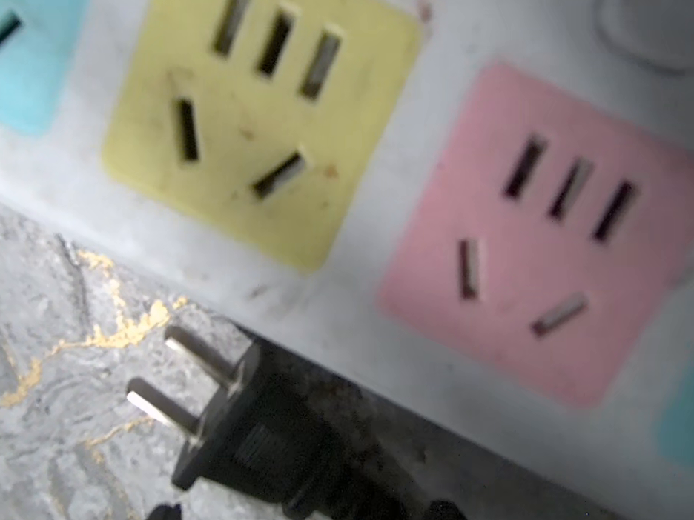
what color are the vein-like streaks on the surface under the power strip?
The streaks are yellow-gold.

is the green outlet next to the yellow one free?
no green outlet, it's pink

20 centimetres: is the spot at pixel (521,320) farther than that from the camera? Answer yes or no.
no

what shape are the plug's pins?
straight round rods

